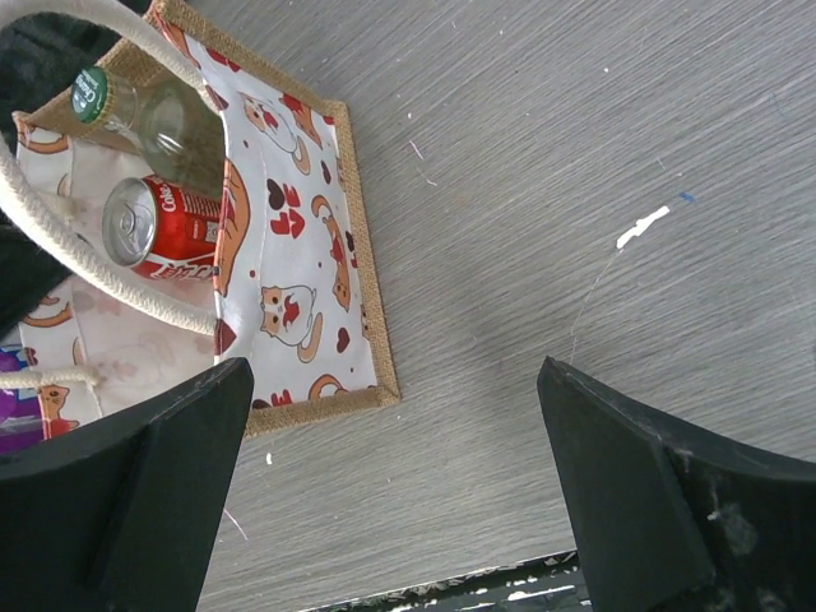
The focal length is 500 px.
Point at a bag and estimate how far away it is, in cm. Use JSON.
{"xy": [115, 338], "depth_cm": 31.6}
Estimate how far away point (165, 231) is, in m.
0.29
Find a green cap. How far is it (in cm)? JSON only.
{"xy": [89, 92], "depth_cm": 22.6}
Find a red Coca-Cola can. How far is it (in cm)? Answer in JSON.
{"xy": [160, 228], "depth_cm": 28.7}
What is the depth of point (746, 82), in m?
0.25
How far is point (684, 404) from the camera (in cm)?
25.5
